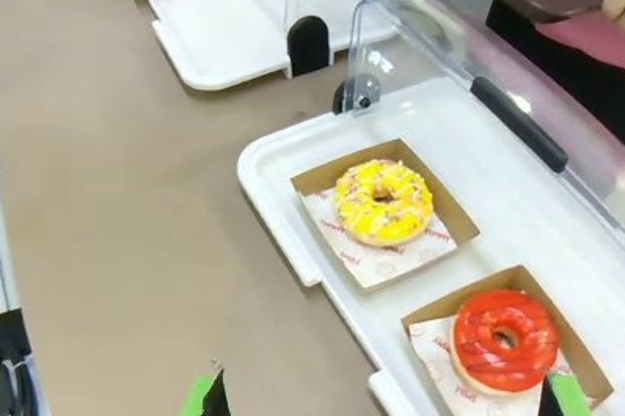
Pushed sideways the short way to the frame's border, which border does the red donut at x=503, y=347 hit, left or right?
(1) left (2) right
2

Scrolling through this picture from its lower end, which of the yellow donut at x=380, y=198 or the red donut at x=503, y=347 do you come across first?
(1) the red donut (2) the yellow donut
1

